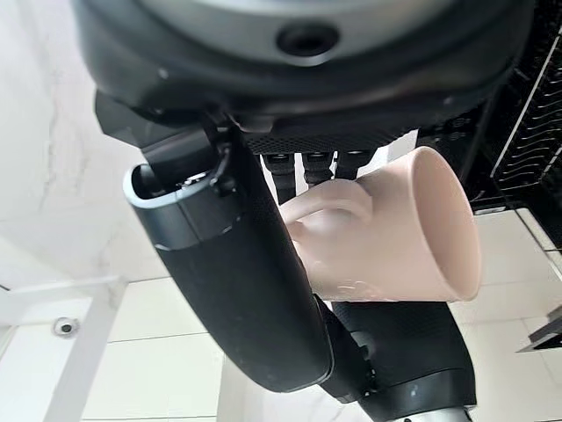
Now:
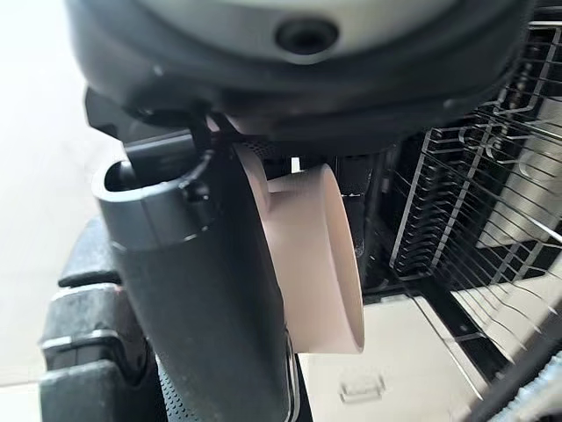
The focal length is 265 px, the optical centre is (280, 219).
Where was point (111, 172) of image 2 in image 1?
on the gripper
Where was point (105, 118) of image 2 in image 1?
on the gripper
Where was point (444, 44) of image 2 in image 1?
on the gripper
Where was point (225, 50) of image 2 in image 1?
on the gripper
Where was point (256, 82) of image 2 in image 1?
on the gripper
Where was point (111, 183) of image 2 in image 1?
on the gripper
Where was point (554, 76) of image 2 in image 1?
out of view
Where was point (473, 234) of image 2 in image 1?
out of view
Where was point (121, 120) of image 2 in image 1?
on the gripper
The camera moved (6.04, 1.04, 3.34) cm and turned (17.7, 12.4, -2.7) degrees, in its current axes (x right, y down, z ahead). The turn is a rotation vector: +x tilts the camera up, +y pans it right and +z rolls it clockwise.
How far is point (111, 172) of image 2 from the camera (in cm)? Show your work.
Match in image 1: it moves with the camera, so can't triangulate
Depth by eye ≈ 6.7 cm
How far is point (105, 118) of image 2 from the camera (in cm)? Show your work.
Match in image 1: it moves with the camera, so can't triangulate
Depth by eye ≈ 6.2 cm
